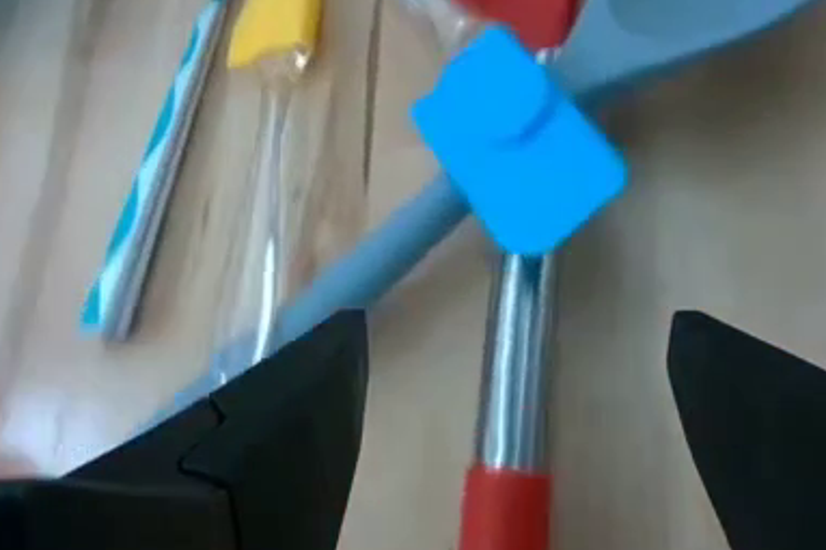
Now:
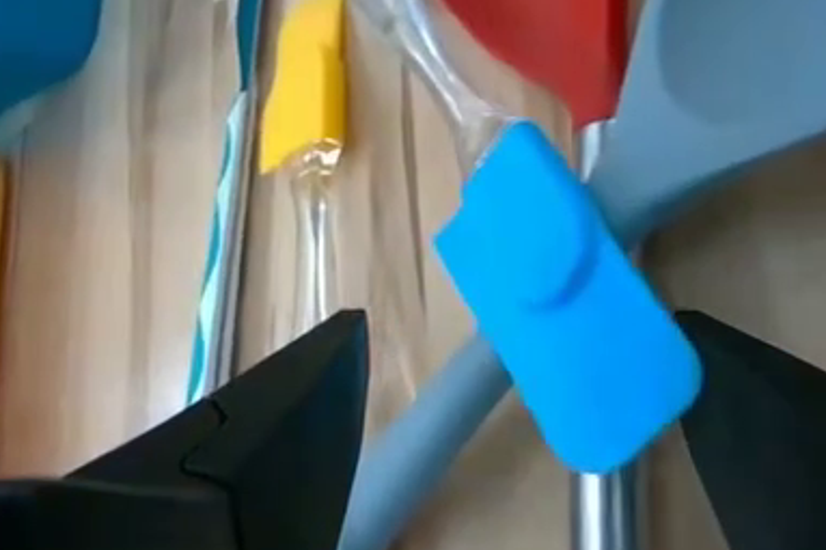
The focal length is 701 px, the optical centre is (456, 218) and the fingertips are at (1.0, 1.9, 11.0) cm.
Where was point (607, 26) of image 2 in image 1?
out of view
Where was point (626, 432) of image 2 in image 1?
[559, 221]
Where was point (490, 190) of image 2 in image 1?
[467, 71]
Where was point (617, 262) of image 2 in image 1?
[572, 114]
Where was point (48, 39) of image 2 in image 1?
out of view
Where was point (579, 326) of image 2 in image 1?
[533, 160]
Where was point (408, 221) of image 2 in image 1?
[362, 123]
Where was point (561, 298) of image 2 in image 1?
[521, 142]
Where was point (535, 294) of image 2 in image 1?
[499, 139]
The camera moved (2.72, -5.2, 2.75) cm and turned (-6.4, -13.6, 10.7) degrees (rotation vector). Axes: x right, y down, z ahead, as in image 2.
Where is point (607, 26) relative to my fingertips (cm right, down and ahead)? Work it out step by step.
Match in image 1: out of view, so can't triangulate
Estimated depth ≈ 13.1 cm
Right of the camera = (x - centre x) * depth / focal length = (607 - 456) * 13.1 / 701 = 2.8 cm
Down from the camera = (y - centre y) * depth / focal length = (26 - 218) * 13.1 / 701 = -3.6 cm
Offset = (right, down, depth) - fingertips = (2.8, -3.6, 13.1) - (1.0, 1.9, 11.0) = (1.8, -5.5, 2.1) cm
Between the fingers? no
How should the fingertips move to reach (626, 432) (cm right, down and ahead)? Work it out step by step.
Match in image 1: (559, 221)
Lens distortion: small
With the camera's turn undone = (559, 221) rotated by (6.4, 13.6, -10.7) degrees = (730, 103)
Disparity in y = 103 - 432 = -329 px
Pixels from centre = 103 - 218 = -115 px
Depth = (focal length * move down - pixels from centre * move ahead) / disparity = (701 * (-5.2) - (-115) * 2.75) / (-329) = (-3645.2 - (-316.25)) / (-329) = -3328.95 / (-329) = 10.1 cm
Right of the camera = (x - centre x) * depth / focal length = (626 - 456) * 10.1 / 701 = 2.4 cm
Down from the camera = (y - centre y) * depth / focal length = (432 - 218) * 10.1 / 701 = 3.1 cm
Offset = (right, down, depth) - fingertips = (2.4, 3.1, 10.1) - (1.0, 1.9, 11.0) = (1.4, 1.2, -0.9) cm
Between the fingers? yes
